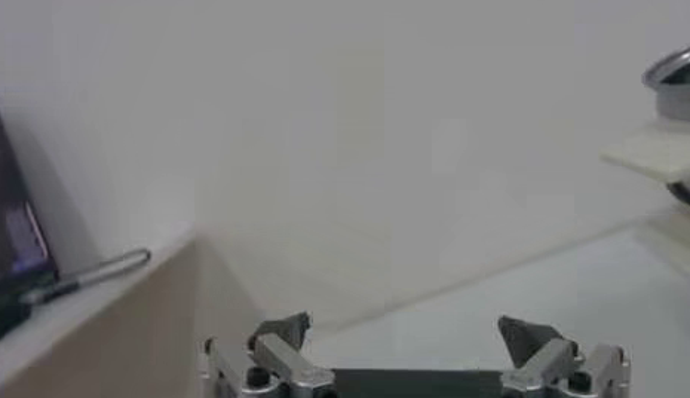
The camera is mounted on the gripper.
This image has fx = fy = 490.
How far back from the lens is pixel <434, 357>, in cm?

Roughly 50.0 cm

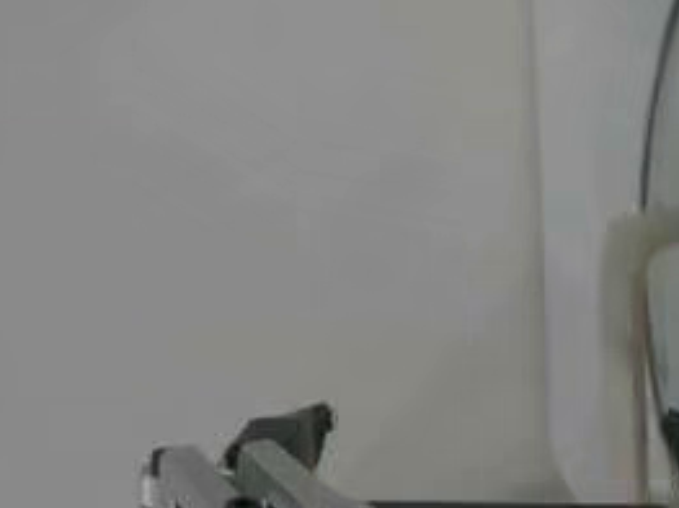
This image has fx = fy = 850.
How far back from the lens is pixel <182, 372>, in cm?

Roughly 55.3 cm

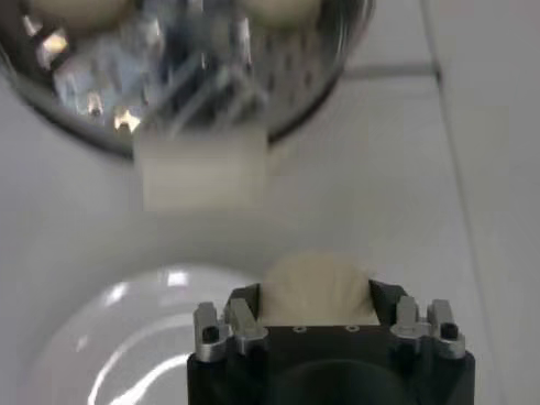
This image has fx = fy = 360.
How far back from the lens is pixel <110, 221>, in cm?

Roughly 41.7 cm

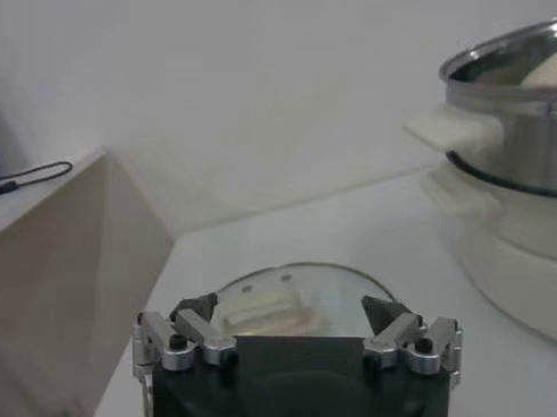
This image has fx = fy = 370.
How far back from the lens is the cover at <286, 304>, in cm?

Roughly 37.3 cm

